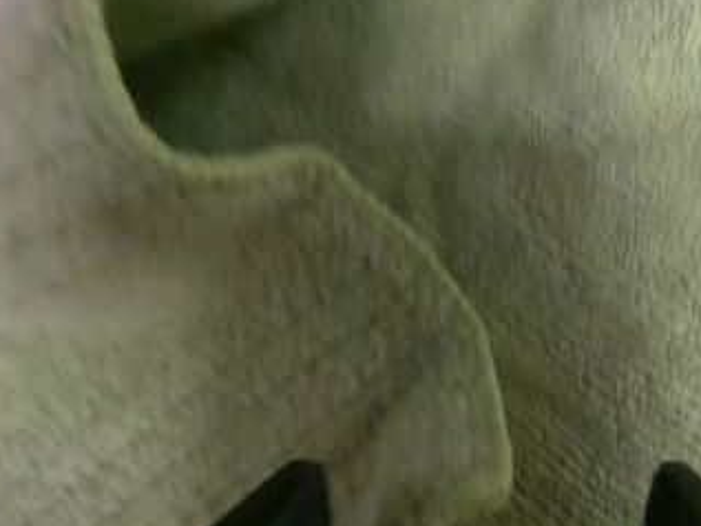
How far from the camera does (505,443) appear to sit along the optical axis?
10.4 cm

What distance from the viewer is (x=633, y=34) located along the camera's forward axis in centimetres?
10.6

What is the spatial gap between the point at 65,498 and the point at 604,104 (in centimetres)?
11.4

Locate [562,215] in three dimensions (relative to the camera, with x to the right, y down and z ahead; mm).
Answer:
(33, -7, 109)

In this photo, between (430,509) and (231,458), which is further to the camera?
(231,458)

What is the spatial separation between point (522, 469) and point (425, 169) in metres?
0.051

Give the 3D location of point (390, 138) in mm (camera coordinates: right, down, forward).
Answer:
(7, -21, 119)

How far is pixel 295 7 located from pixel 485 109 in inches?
1.49

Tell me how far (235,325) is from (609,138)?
67 millimetres

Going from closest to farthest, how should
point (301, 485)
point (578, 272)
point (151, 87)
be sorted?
point (301, 485) → point (578, 272) → point (151, 87)

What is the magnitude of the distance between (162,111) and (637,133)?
8.2 centimetres

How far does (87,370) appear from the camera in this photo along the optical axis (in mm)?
131

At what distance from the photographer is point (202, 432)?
0.424 ft

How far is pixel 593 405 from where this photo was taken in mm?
107

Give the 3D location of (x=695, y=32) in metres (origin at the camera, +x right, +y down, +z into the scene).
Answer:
(0.053, -0.036, 0.103)

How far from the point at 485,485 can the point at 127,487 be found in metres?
0.067

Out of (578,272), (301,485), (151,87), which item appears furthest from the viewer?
(151,87)

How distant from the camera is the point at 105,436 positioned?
0.134 m

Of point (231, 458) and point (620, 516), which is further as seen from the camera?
point (231, 458)

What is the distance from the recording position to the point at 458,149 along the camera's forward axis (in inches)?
4.54

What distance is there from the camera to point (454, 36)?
116 millimetres

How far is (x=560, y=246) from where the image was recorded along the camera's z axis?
10.9 cm
